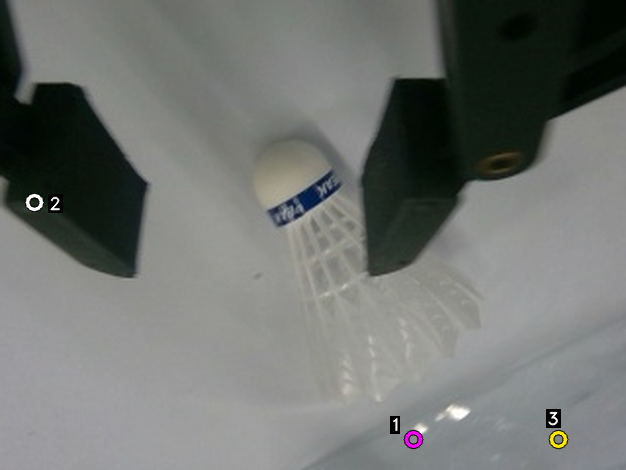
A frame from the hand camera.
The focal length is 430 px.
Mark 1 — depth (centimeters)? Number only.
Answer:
22.2
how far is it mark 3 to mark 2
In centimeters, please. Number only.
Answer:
26.1
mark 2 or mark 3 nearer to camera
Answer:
mark 2
